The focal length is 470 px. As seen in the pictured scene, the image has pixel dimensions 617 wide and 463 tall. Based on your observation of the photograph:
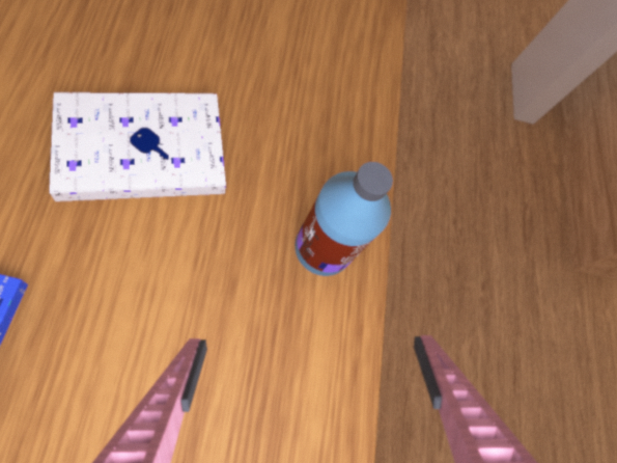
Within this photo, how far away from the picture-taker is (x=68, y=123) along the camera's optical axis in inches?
19.89

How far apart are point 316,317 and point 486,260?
125.1 centimetres

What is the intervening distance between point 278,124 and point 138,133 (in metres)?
0.168

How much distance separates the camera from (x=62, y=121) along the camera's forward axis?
50.4cm

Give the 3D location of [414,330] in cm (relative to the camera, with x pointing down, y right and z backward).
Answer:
(30.7, 32.8, -146.0)

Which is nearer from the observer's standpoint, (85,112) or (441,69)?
(85,112)

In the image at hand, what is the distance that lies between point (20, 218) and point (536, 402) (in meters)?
1.504

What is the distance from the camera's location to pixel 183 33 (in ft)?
1.986

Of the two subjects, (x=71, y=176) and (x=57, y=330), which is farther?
(x=71, y=176)

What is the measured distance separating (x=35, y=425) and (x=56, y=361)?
0.182ft

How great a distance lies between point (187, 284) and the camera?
492mm

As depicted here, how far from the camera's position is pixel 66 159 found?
0.490 meters

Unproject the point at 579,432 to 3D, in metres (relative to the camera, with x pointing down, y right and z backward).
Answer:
(0.618, 0.833, -1.456)

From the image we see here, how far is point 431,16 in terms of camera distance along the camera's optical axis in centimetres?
197.9

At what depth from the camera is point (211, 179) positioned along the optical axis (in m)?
0.517

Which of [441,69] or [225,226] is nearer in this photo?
[225,226]

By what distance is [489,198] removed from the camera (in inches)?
67.01

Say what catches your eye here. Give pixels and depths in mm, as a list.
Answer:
- book (119, 167): 500 mm
- key (147, 142): 513 mm
- bottle (344, 219): 408 mm
